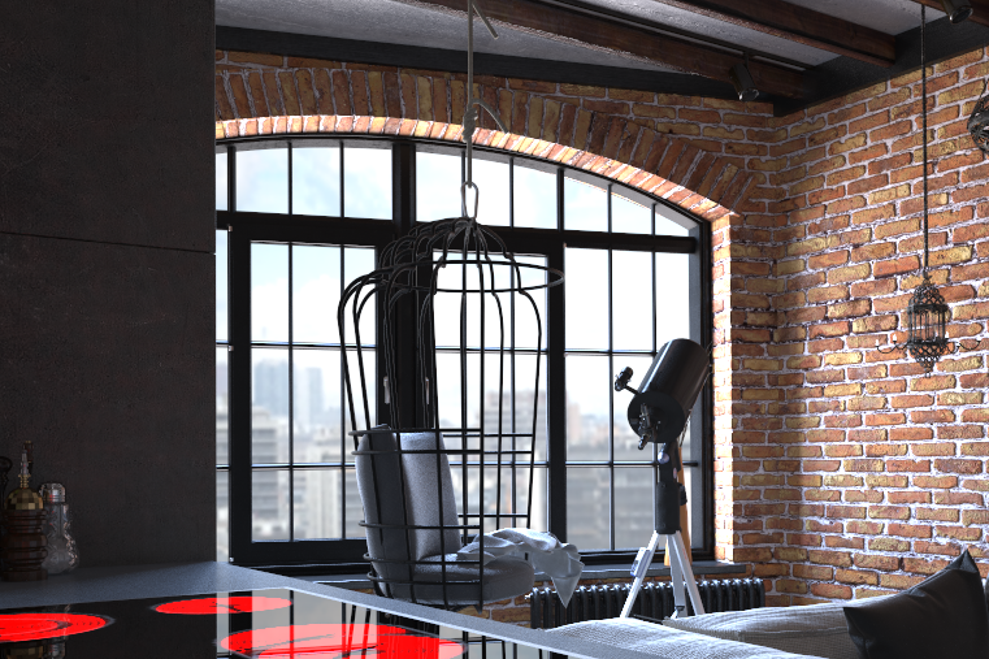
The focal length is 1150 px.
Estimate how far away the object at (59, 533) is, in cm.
165.5
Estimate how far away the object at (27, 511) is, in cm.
159.5
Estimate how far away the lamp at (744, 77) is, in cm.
486.2
